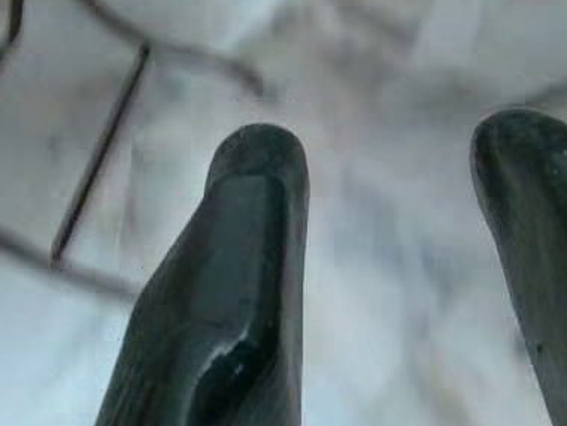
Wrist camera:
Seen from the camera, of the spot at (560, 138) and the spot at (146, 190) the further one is the spot at (146, 190).
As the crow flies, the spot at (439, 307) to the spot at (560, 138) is 80.4 cm.
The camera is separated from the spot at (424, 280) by 87.3 cm.
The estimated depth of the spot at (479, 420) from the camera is 77.2 cm.
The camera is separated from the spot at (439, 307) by 85.0 cm.
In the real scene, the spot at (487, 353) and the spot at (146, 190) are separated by 59.4 cm, point to point.
